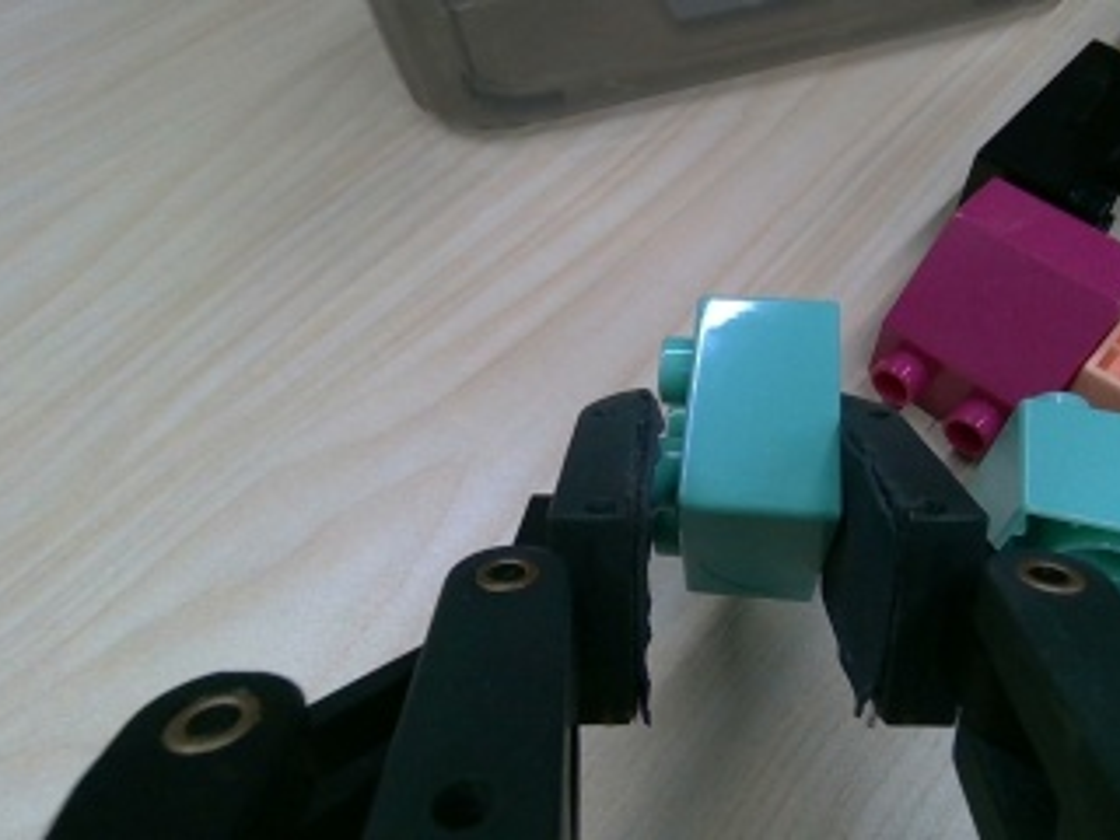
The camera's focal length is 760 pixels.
Would lifting the turquoise brick at 750,376 straight up in the picture leave it on the left side of the image?
Answer:
no
If you trim the photo inward from its left edge, which gets cut off first, the shiny purple-red plastic sloped block at 1023,285 or the turquoise brick at 750,376?
Answer:
the turquoise brick
To move the shiny purple-red plastic sloped block at 1023,285 to the centre of the picture, should it be slid right or left?
Answer:
left
